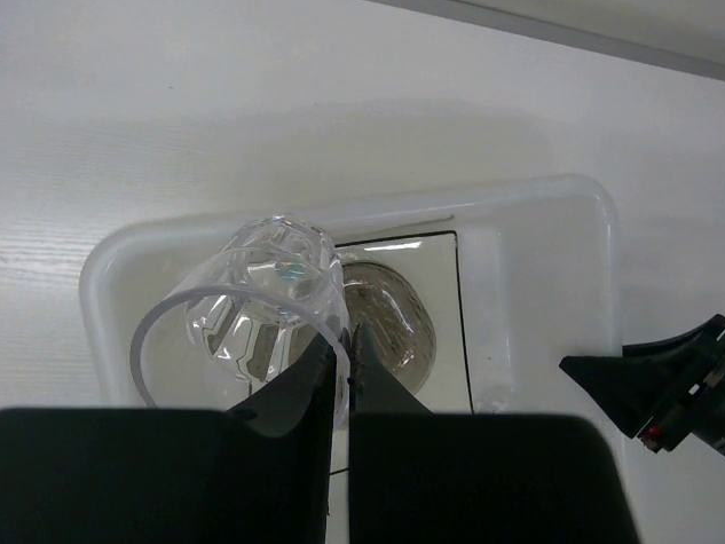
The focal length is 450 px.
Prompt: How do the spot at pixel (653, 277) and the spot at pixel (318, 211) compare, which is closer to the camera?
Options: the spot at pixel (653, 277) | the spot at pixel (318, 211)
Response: the spot at pixel (318, 211)

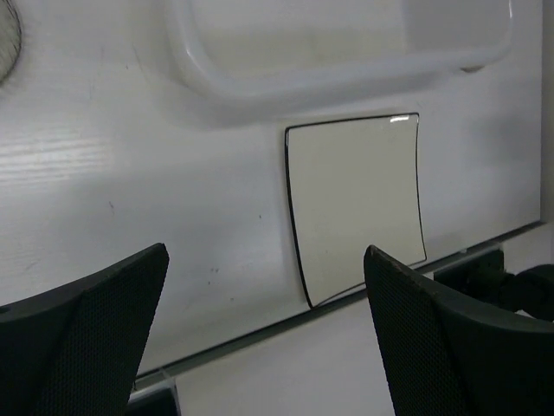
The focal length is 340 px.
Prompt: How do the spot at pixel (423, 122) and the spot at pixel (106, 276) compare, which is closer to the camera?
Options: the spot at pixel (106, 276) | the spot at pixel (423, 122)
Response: the spot at pixel (106, 276)

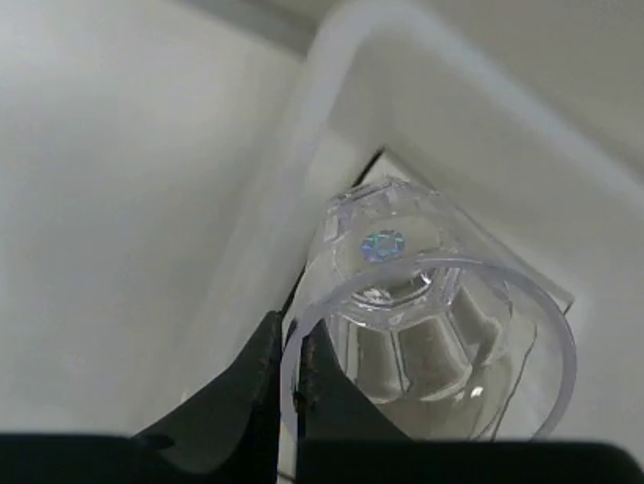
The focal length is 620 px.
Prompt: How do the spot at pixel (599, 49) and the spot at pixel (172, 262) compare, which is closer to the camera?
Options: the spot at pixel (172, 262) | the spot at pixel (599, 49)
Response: the spot at pixel (172, 262)

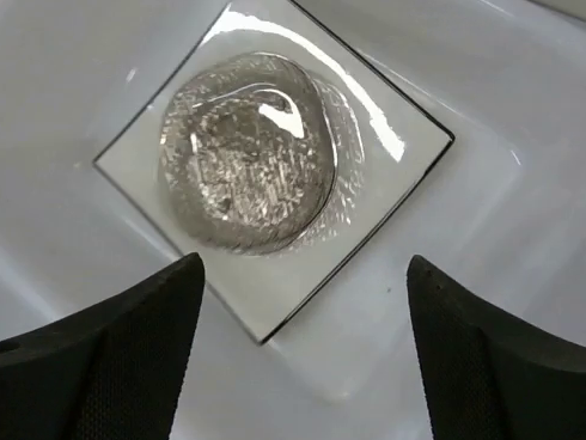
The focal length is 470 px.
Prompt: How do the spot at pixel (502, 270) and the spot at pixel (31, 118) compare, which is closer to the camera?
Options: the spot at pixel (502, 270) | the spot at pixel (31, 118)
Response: the spot at pixel (502, 270)

